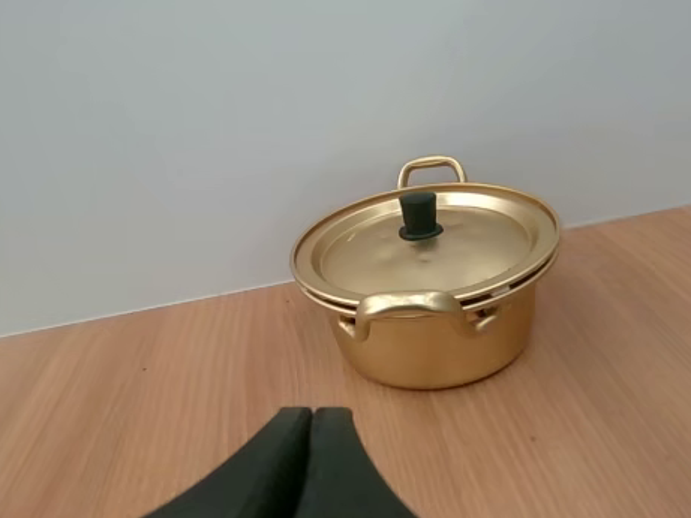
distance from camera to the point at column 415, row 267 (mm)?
I'd estimate 338 millimetres.
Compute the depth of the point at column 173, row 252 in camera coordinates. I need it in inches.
About 19 inches from the camera.
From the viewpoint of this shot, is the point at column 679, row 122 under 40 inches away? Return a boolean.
true
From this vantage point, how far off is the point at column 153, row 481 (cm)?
32 centimetres.
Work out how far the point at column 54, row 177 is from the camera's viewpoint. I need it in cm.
Somewhere near 46 centimetres.
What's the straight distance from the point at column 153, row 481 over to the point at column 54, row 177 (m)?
Around 0.25 metres, point to point.
